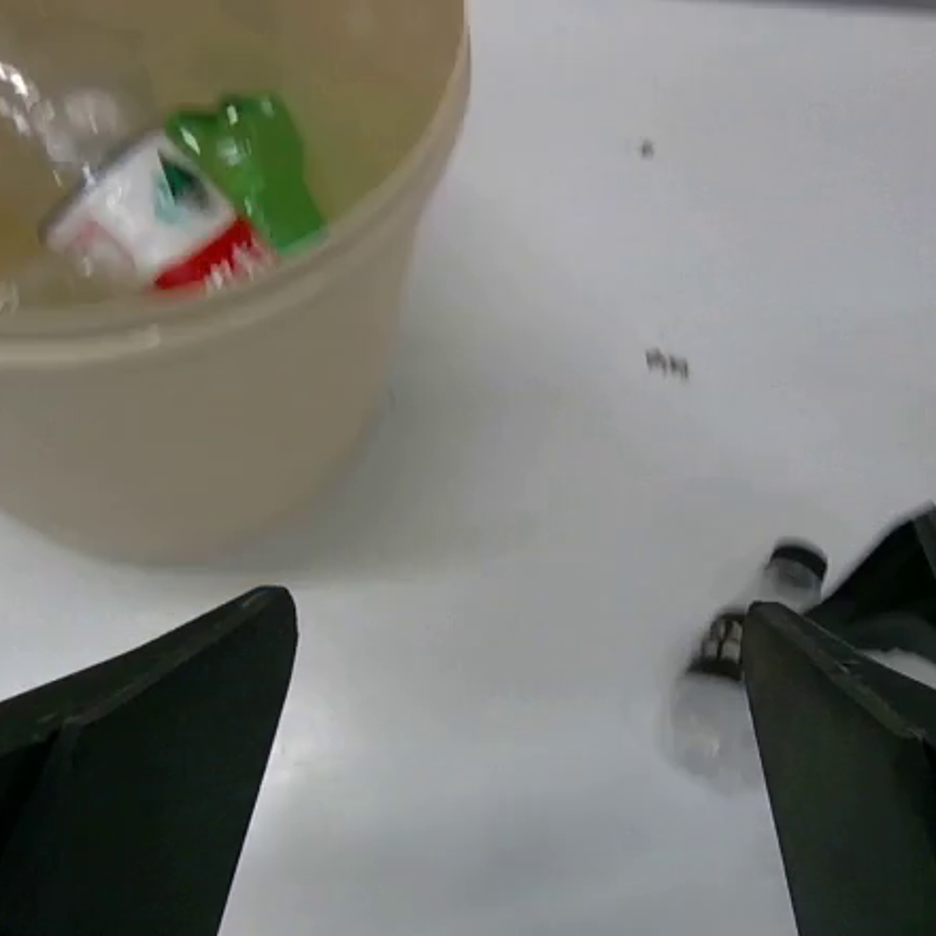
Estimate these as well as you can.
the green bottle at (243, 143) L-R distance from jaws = 13.0 centimetres left.
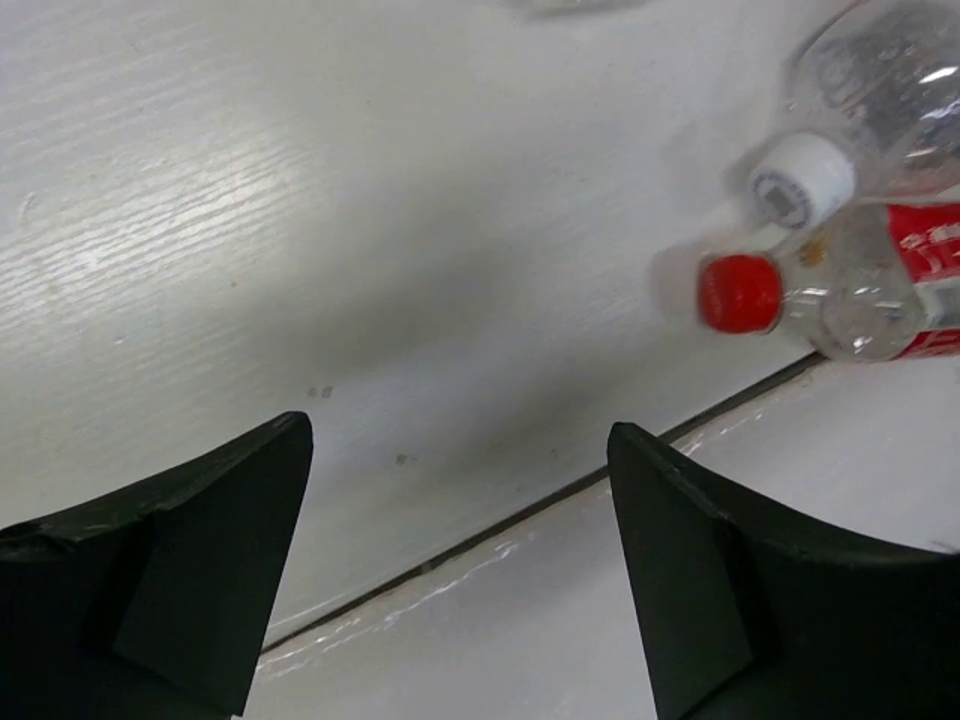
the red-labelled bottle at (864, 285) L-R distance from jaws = 14.8 centimetres right.
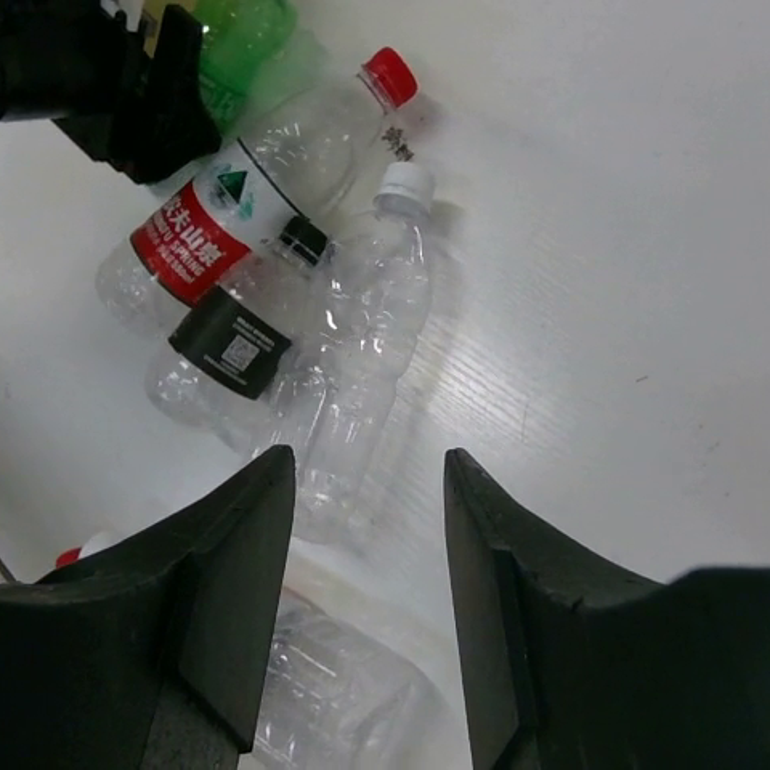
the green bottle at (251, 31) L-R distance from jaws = 8.7 centimetres left.
